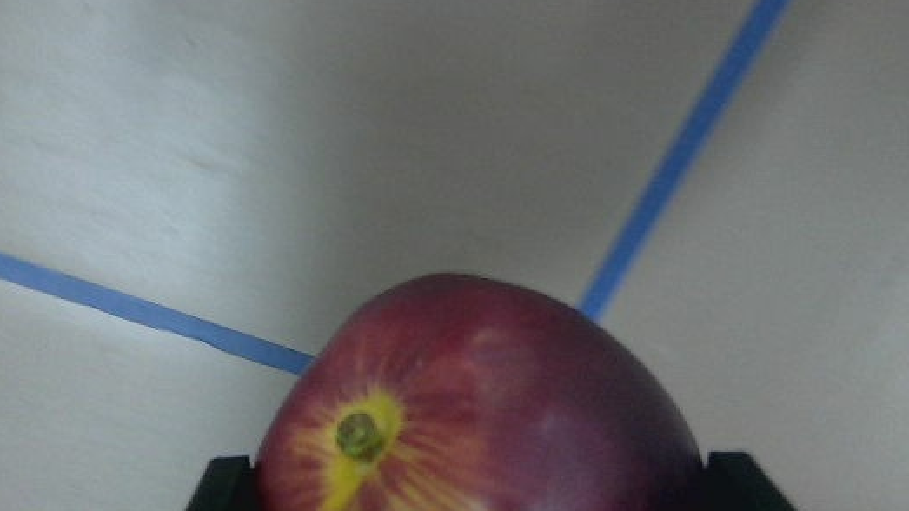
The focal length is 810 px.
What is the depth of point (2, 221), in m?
0.28
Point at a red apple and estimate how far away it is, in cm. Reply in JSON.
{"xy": [471, 449], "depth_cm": 12.2}
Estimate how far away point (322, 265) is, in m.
0.29
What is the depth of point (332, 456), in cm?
13.1
